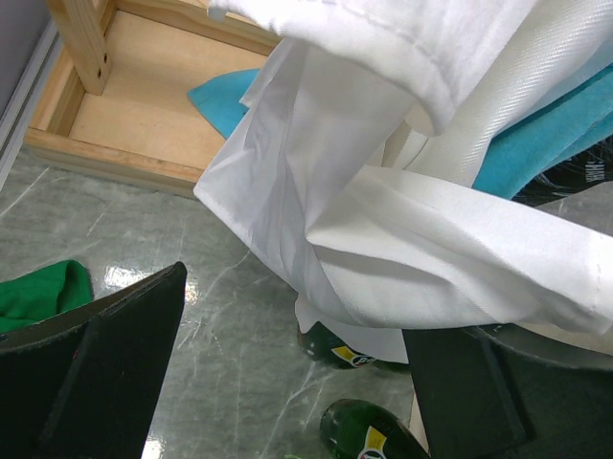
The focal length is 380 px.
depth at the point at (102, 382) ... 9.0 centimeters.
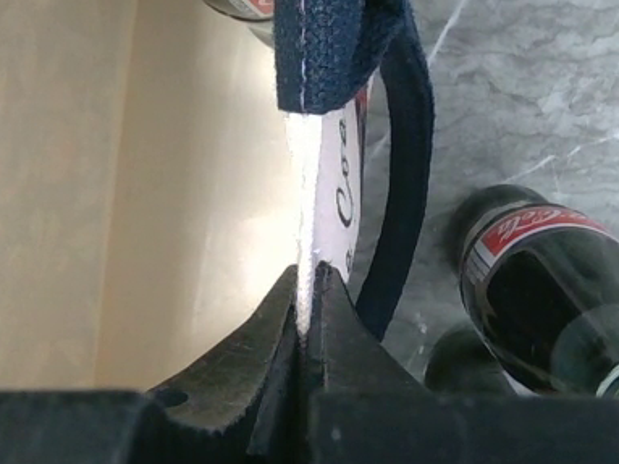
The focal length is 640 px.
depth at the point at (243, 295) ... 36.9 centimeters.
